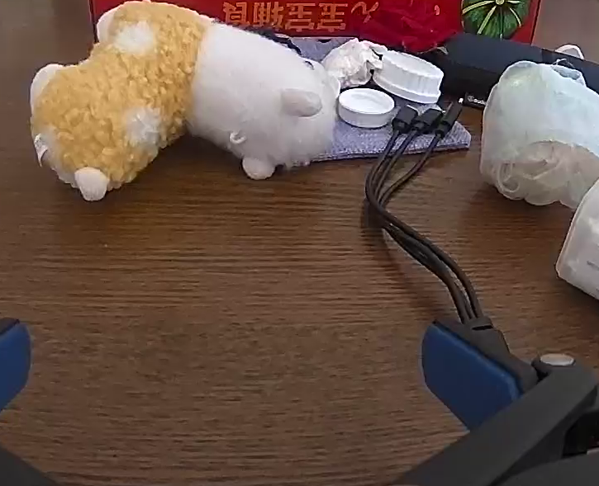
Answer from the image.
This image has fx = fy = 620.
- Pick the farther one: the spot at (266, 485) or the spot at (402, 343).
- the spot at (402, 343)
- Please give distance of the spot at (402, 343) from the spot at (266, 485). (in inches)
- ~2.8 inches
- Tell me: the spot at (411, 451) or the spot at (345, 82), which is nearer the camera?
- the spot at (411, 451)
